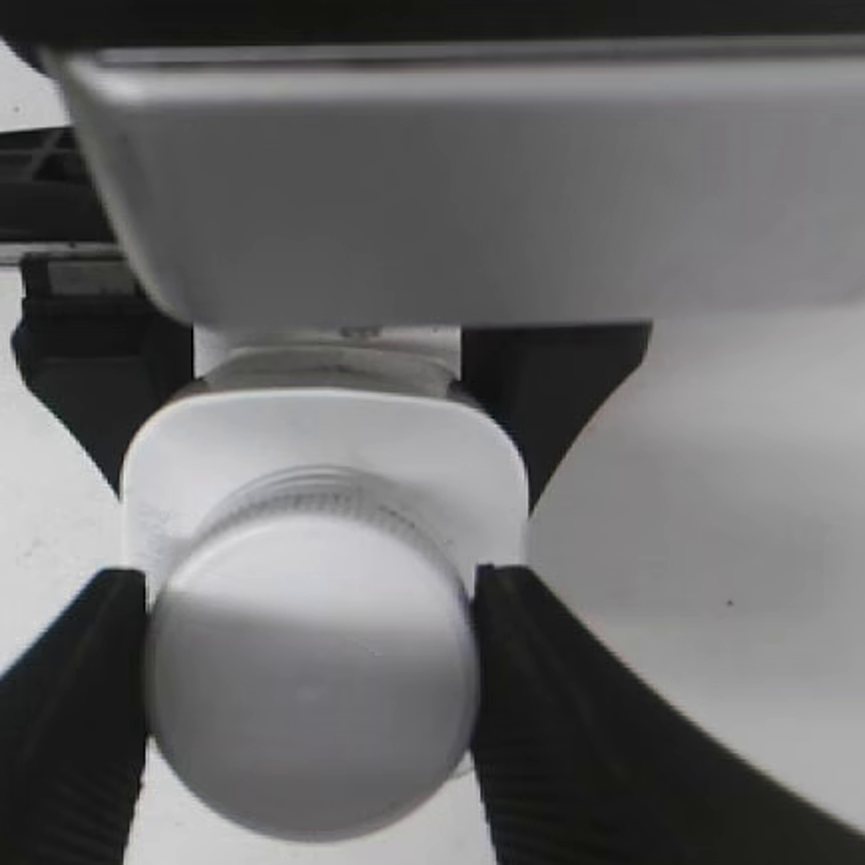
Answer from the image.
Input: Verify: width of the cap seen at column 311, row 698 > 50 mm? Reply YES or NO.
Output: NO
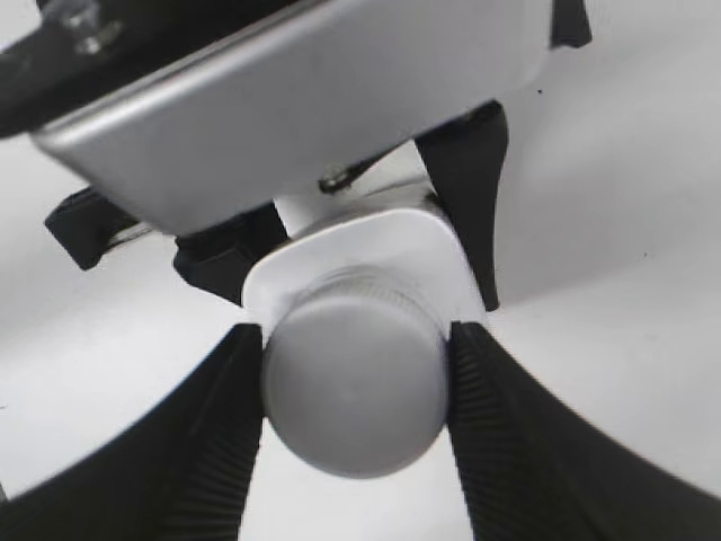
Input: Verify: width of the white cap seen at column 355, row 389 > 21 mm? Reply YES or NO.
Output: YES
